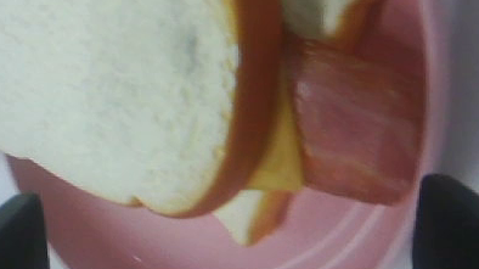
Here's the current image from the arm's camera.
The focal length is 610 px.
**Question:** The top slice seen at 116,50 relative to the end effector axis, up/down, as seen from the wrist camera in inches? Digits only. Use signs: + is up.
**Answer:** +0.4

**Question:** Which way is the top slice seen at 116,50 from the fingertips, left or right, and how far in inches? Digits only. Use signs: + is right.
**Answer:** -1.2

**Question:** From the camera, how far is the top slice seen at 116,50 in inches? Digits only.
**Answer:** 7.4

